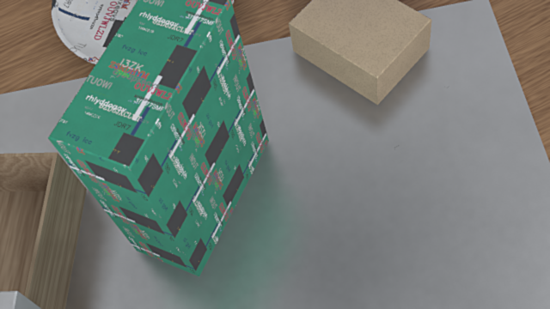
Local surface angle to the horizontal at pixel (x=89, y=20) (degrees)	0
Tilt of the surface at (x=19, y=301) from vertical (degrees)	1
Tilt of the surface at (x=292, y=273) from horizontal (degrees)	0
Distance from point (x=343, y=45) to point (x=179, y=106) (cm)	17.9
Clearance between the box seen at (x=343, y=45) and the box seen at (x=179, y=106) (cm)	7.0
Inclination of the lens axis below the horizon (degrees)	61
